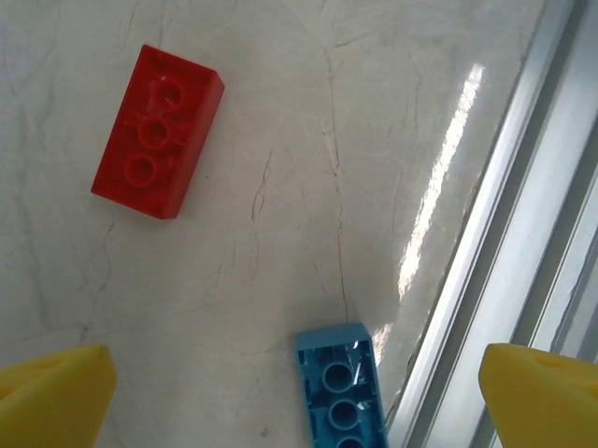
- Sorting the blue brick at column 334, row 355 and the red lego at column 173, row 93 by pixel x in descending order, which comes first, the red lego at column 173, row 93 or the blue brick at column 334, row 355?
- the blue brick
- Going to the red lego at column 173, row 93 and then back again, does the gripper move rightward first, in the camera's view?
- no
